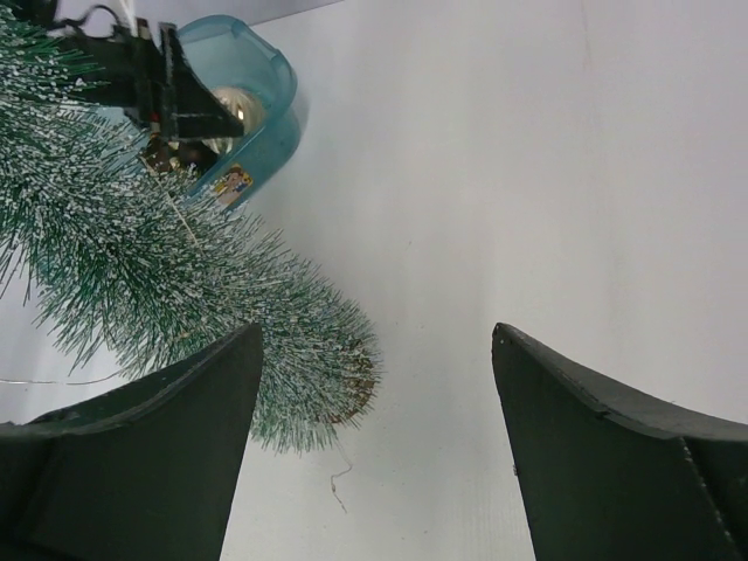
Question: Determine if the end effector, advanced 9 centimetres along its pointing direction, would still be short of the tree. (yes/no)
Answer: no

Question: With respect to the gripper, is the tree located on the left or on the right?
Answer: left

